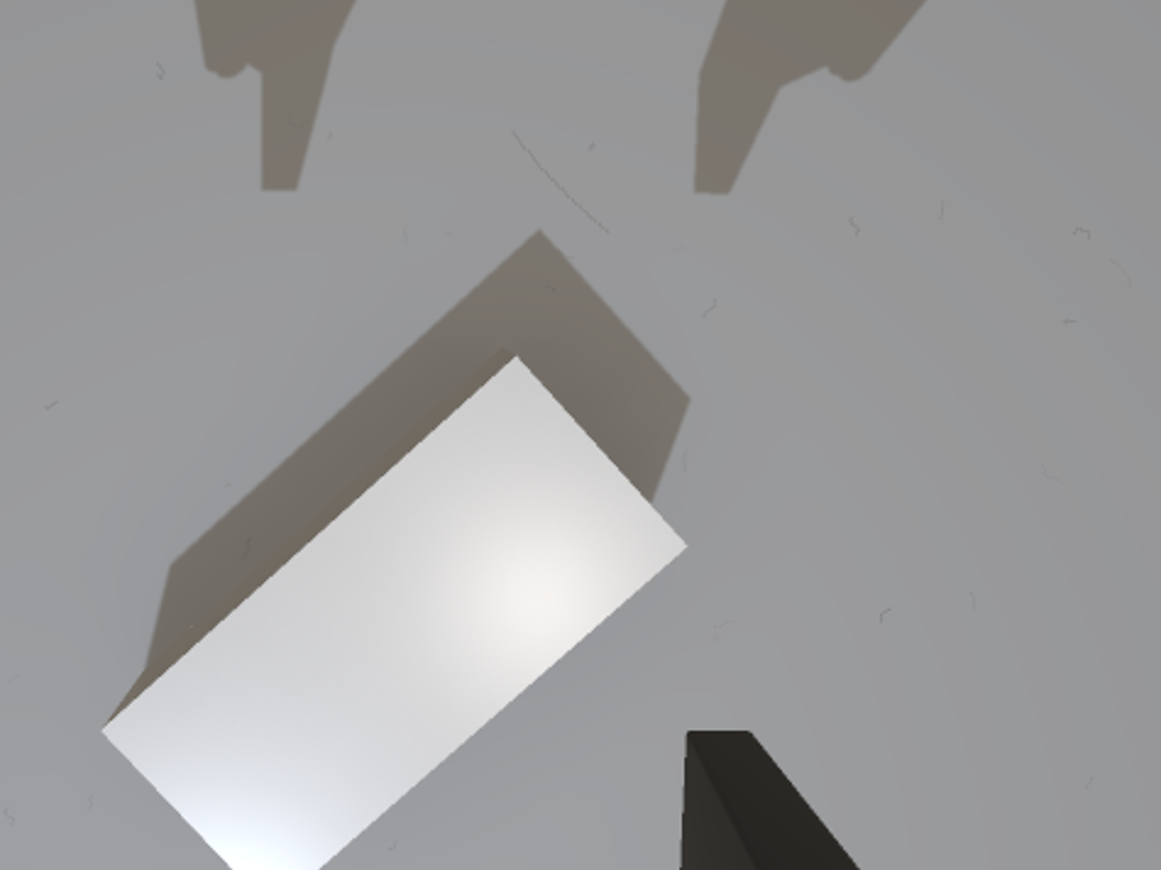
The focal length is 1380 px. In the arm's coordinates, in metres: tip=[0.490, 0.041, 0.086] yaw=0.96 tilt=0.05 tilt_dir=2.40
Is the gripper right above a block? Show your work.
Block: pixel (389, 629)
Where the gripper would land: (360, 601)
Offset right in the picture ≈ 0.005 m
Offset up in the picture ≈ -0.005 m
Picture right, in the arm's axes = (cos(yaw), sin(yaw)) = (cos(0.96), sin(0.96)) = (0.574, 0.819)
Picture up, in the arm's axes = (-sin(yaw), cos(yaw)) = (-0.819, 0.574)
Move = offset right · picture right + offset up · picture up = 0.005 · (0.574, 0.819) + (-0.005) · (-0.819, 0.574) = (0.007, 0.001) m
Goal = tip + move = (0.490, 0.041) + (0.007, 0.001) = (0.497, 0.042) m
Distance to move = √(0.007² + 0.001²) = 0.007 m
Lined up (within 0.02 m)? 0.007 < 0.02, so yes
